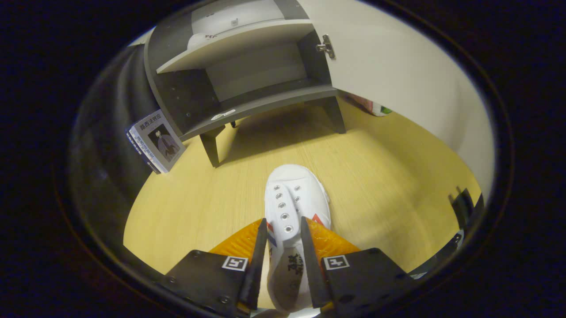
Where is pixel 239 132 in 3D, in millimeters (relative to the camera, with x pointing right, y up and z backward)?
(-161, 125, -465)

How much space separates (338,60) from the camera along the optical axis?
0.550 feet

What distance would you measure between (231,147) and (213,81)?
335mm

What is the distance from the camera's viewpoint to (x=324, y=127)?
36.5 centimetres

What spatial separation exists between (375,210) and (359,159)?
12.1 cm

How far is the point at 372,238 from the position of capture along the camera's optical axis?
0.482ft

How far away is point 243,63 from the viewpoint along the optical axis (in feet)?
1.275

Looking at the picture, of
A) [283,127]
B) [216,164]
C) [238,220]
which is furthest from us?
[283,127]

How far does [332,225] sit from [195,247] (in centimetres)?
25.4

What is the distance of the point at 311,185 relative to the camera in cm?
19.4

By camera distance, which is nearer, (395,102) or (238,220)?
(395,102)

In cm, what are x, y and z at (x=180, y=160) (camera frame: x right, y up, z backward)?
(-43.2, 1.9, -47.4)

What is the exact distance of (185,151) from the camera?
520 mm

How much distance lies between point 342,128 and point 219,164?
325 millimetres

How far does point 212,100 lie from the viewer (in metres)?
0.419

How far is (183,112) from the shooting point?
265 mm

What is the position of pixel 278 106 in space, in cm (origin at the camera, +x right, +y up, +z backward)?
(-1.6, 12.5, -25.0)

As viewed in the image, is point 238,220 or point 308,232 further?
point 238,220

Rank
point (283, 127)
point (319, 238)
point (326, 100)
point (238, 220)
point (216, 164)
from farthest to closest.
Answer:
1. point (283, 127)
2. point (216, 164)
3. point (326, 100)
4. point (238, 220)
5. point (319, 238)

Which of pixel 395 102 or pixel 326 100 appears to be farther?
pixel 326 100

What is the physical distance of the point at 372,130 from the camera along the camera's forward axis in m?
0.313

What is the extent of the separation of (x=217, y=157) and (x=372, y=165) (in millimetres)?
355

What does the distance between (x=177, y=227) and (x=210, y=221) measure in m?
0.111
